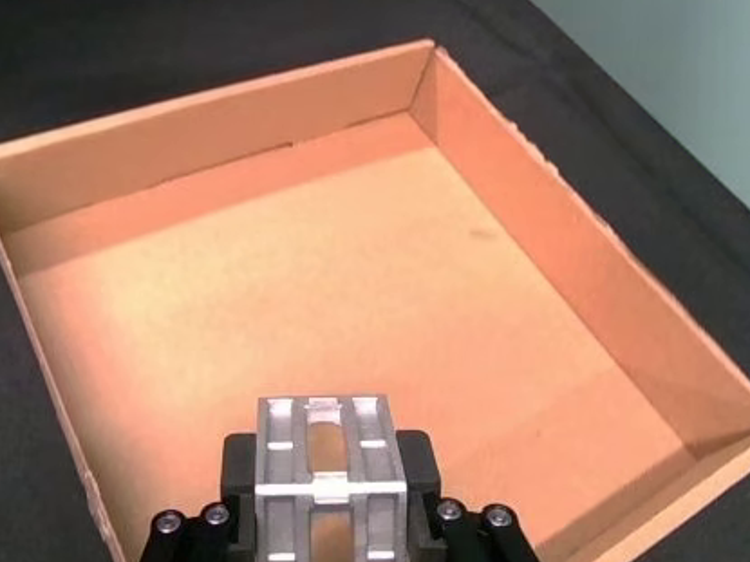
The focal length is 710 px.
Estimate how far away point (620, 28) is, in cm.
69.0
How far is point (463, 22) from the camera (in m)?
0.403
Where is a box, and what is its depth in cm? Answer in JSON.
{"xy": [340, 226], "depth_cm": 29.7}
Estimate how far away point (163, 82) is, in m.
0.332
